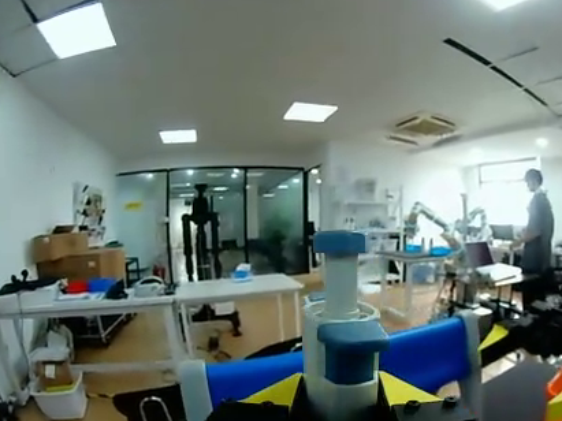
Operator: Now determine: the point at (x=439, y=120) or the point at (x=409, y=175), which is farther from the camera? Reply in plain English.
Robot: The point at (x=409, y=175) is more distant.
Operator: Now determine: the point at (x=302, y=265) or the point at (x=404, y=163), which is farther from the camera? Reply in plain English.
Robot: The point at (x=302, y=265) is more distant.
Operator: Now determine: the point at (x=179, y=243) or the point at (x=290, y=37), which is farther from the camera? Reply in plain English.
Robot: The point at (x=179, y=243) is more distant.
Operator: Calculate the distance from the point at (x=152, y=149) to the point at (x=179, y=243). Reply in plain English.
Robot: Looks like 1.95 m.
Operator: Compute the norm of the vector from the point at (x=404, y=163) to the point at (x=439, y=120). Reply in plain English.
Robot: Roughly 1.61 m in a straight line.
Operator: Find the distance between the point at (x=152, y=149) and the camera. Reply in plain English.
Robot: The point at (x=152, y=149) sits about 5.09 m away.
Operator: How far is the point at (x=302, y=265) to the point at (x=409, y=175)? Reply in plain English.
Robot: Around 2.89 m, point to point.
